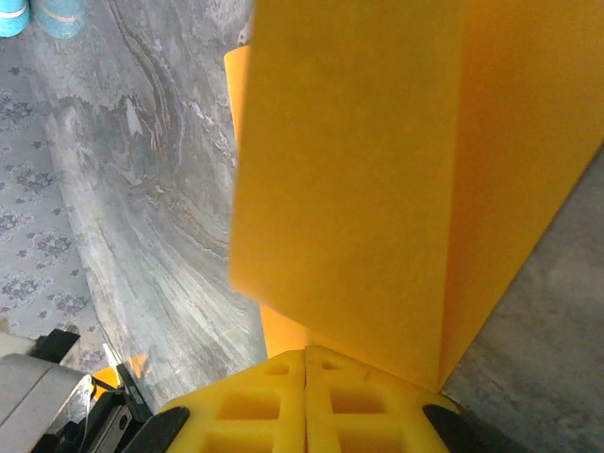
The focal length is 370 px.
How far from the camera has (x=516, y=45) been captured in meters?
0.04

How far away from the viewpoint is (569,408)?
49 mm

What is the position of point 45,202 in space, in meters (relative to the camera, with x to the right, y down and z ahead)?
(-0.437, -0.042, 0.619)

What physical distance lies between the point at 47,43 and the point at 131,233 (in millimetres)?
215

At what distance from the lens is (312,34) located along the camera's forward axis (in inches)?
2.69

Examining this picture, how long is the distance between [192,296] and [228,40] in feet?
0.39

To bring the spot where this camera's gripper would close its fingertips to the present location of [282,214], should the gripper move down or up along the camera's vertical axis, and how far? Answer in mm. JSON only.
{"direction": "up", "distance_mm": 38}

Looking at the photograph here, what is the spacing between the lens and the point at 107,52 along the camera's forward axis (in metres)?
0.18

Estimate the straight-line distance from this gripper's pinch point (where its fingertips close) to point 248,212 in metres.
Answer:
0.04

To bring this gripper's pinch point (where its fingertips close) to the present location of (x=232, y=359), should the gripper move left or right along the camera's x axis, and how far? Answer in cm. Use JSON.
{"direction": "left", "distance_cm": 3.0}

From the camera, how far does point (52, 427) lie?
0.09 metres

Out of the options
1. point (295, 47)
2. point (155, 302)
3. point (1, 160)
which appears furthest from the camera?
point (1, 160)

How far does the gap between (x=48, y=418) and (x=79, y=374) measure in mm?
13

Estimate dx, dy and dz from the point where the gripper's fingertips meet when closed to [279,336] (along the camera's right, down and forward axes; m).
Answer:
(-0.008, -0.003, 0.014)

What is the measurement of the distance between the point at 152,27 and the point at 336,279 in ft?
0.37

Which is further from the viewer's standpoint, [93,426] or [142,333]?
[142,333]

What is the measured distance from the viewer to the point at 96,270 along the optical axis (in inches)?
18.69

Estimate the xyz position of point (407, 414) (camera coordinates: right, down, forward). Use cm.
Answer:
(1.7, 3.1, 6.1)

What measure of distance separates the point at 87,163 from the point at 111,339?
1.163ft

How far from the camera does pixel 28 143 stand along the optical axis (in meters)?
0.59

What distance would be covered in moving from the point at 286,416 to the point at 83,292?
739 millimetres

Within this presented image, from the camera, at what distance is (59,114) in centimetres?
37.3

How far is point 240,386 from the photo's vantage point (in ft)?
0.23

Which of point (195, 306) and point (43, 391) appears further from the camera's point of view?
point (195, 306)

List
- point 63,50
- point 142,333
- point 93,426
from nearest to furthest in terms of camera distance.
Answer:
point 93,426 → point 63,50 → point 142,333

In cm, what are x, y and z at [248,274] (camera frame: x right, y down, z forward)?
(-1.7, 1.4, 11.2)

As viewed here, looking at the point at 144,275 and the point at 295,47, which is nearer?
the point at 295,47
